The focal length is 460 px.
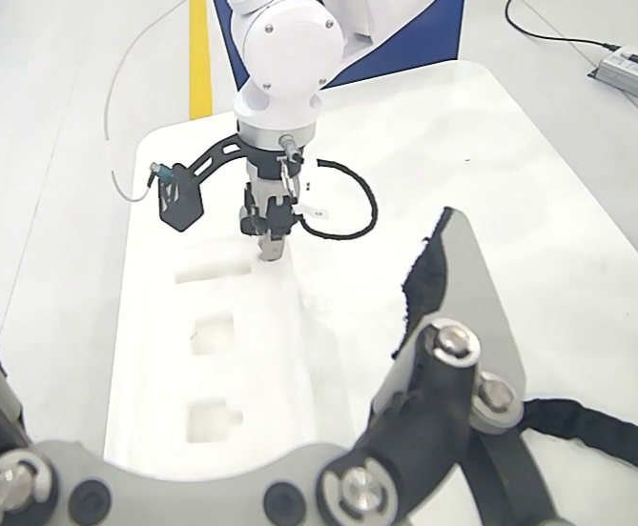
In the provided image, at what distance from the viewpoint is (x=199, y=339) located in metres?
0.523

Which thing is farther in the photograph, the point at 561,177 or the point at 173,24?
the point at 173,24

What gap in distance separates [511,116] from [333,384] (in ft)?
1.545

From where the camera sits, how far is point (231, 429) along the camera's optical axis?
0.465 meters

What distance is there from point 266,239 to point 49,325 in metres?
1.032

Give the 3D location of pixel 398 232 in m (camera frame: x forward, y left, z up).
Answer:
(0.621, -0.097, 0.039)

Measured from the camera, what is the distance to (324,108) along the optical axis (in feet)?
2.517

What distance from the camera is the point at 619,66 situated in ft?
5.073

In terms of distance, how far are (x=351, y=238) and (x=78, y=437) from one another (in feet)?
2.957

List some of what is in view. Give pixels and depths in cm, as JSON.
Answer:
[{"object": "block", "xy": [220, 338], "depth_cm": 52.3}]

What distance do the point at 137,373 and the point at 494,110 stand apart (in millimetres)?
618

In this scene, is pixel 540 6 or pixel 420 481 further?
pixel 540 6

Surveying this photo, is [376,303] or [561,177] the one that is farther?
[561,177]

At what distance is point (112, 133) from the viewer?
1701mm

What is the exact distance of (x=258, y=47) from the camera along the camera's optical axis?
322 millimetres

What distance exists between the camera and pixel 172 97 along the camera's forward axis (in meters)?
1.795

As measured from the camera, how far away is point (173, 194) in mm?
413

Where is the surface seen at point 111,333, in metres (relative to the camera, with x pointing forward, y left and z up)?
(1.222, 0.566, -0.209)
